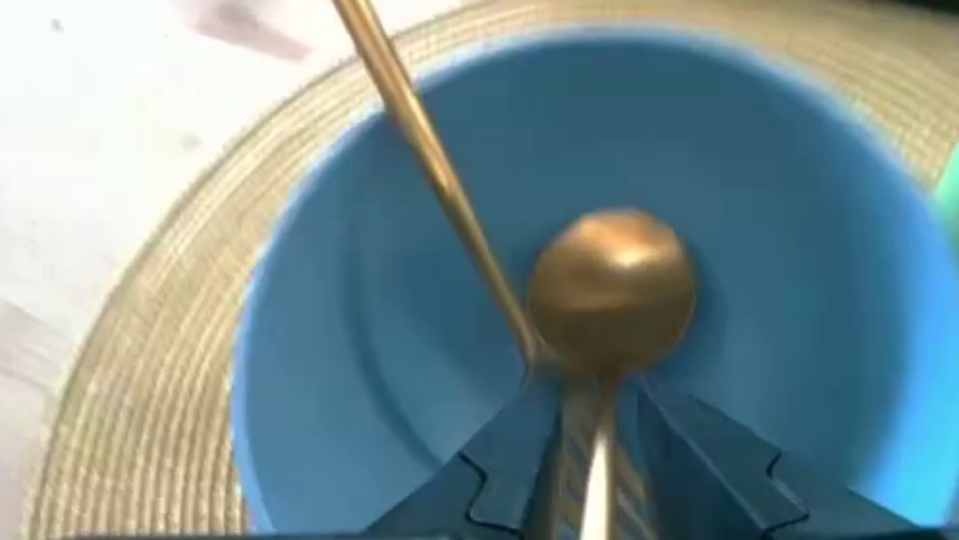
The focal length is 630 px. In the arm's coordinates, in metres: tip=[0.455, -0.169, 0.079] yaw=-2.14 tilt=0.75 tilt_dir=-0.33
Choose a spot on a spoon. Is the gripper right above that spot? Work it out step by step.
Spoon: pixel (610, 290)
Going straight down, the gripper lands at: (643, 447)
Gap right in the image ≈ -0.004 m
Gap up in the image ≈ 0.038 m
Image right, in the arm's axes = (cos(yaw), sin(yaw)) = (cos(-2.14), sin(-2.14)) = (-0.539, -0.842)
Image up, in the arm's axes = (-sin(yaw), cos(yaw)) = (0.842, -0.539)
Move = gap right × image right + gap up × image up = -0.004 × (-0.539, -0.842) + 0.038 × (0.842, -0.539) = (0.034, -0.017) m
Target = tip + move = (0.455, -0.169) + (0.034, -0.017) = (0.489, -0.186) m
Length of the move = √(0.034² + (-0.017)²) = 0.038 m
Lined up (within 0.02 m)? 0.038 ≥ 0.02, so no
